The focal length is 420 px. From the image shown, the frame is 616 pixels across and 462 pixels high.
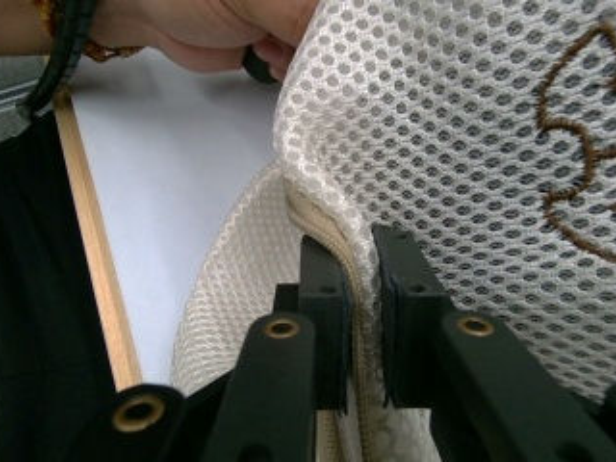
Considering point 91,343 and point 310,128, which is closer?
point 310,128

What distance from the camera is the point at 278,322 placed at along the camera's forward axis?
0.071m

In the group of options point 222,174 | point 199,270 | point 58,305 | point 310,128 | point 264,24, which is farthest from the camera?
point 58,305

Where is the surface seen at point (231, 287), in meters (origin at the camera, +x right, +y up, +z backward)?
(-0.030, -0.023, -0.166)

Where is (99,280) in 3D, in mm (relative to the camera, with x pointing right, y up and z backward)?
(-94, -22, -190)

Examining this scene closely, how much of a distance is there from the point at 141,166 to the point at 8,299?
122mm

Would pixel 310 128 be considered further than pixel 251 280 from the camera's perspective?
No

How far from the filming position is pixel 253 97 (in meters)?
0.233

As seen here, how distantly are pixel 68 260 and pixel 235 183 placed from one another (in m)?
0.140

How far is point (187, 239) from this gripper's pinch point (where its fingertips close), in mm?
106

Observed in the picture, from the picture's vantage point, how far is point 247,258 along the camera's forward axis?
0.167 metres

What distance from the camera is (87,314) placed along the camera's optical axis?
0.848 feet

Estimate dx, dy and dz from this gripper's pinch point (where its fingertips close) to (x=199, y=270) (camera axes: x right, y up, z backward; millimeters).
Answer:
(-56, -8, -60)

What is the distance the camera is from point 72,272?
0.267 m

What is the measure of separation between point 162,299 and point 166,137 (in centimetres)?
8.9

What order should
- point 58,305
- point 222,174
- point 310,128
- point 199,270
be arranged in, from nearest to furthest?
point 310,128
point 199,270
point 222,174
point 58,305

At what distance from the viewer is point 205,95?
0.769 ft

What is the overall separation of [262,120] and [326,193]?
0.459 ft

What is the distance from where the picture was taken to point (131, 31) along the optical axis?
7.05 inches

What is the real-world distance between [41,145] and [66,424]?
19.5cm

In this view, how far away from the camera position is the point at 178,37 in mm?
163

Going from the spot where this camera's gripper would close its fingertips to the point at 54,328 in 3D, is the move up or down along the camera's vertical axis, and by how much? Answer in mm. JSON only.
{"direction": "down", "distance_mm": 49}

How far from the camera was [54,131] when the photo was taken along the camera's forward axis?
1.020ft

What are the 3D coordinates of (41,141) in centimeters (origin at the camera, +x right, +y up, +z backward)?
(-19.5, 6.5, -30.8)

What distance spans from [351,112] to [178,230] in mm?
118

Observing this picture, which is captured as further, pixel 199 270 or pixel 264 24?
pixel 199 270
